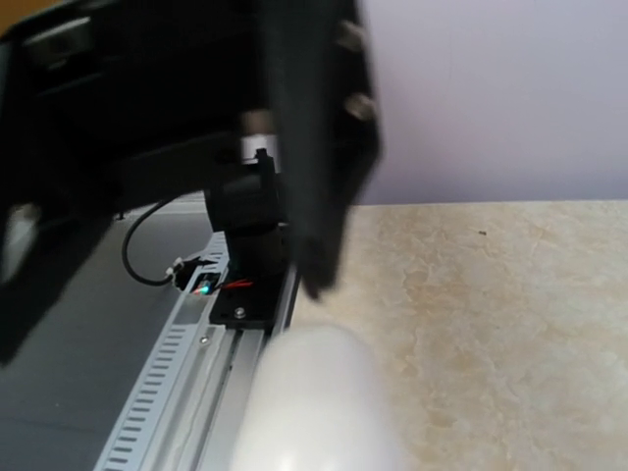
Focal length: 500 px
depth of the surface at (110, 258) (cm) = 65
deeper object, the surface at (556, 48) vs the surface at (287, 88) = surface at (556, 48)
more remote of the surface at (503, 111) and the surface at (424, 407) = surface at (503, 111)
straight-line distance the surface at (601, 64) to the surface at (287, 88) (cm) = 71
